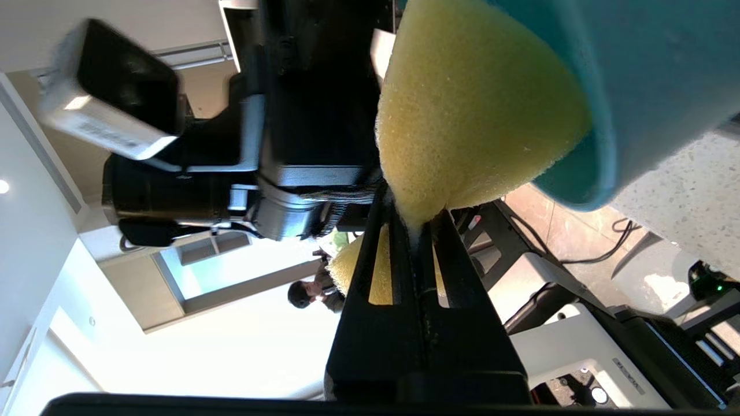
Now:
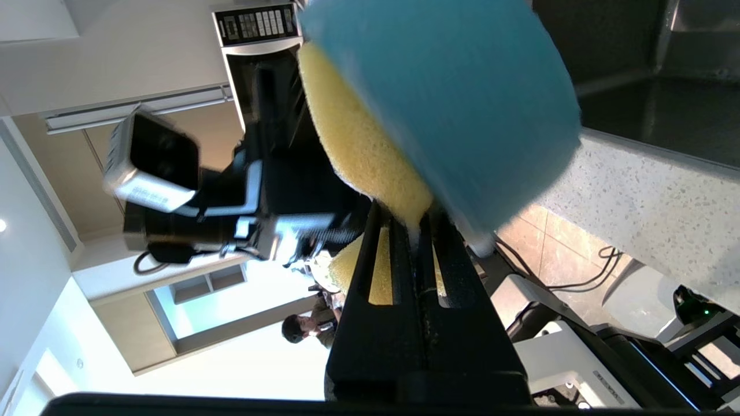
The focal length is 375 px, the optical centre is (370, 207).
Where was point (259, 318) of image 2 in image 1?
[265, 280]
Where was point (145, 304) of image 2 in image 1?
[152, 266]
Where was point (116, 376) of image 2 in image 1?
[127, 333]
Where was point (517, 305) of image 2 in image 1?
[532, 285]
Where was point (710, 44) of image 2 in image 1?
out of view
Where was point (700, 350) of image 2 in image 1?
[714, 328]
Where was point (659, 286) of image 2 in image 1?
[674, 261]
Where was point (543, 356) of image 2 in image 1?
[559, 343]
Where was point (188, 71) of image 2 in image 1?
[184, 26]
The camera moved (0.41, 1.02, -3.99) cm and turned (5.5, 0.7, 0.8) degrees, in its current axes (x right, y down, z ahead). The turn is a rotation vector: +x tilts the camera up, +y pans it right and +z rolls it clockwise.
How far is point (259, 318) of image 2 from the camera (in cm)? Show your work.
In image 1: (265, 280)
Lens distortion: small
Without the rotation = (265, 280) rotated by (-5.5, -0.7, -0.8) degrees = (259, 320)
Shift in y = 320 - 318 = 2 px, too small to triangulate
Depth by eye: about 415.8 cm
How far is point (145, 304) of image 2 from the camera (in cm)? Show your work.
In image 1: (152, 266)
Lens distortion: small
Without the rotation = (152, 266) rotated by (-5.5, -0.7, -0.8) degrees = (142, 307)
Shift in x = 142 - 145 = -3 px, too small to triangulate
Depth by eye: about 331.4 cm
